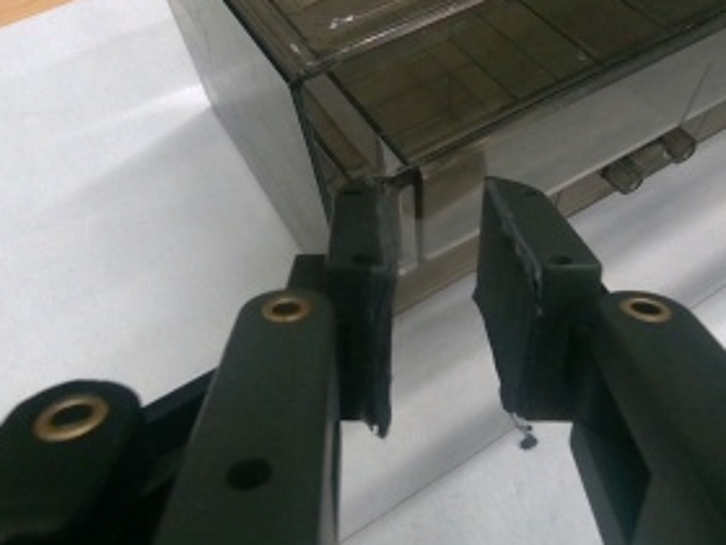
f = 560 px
**Question:** Find the distance between the box at (574, 76) and the camera. Tell me briefly.
**Answer:** Estimated at 11.4 cm.

**Question:** Give me the direct distance from the point at (693, 195) to the point at (68, 403). Tell me briefly.
**Answer:** Best guess: 21.1 cm.

**Question:** Depth-wise, the point at (366, 504) or the point at (221, 445): which comes first? Tell me briefly.
**Answer:** Closer: the point at (221, 445)

**Question:** distance camera the point at (68, 403)
Tell me briefly.
**Answer:** Roughly 6.5 cm from the viewpoint.

